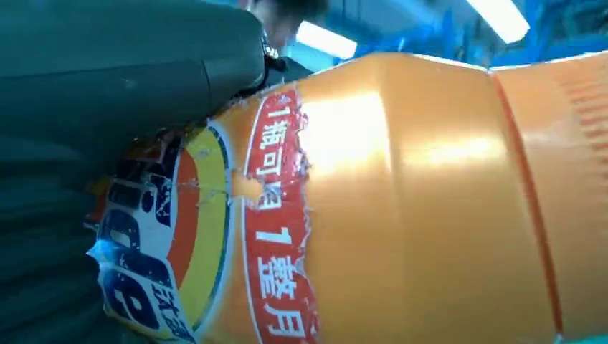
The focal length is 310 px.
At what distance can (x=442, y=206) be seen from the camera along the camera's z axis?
0.072m

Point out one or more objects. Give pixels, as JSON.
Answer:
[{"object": "orange bottle", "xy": [401, 208]}]
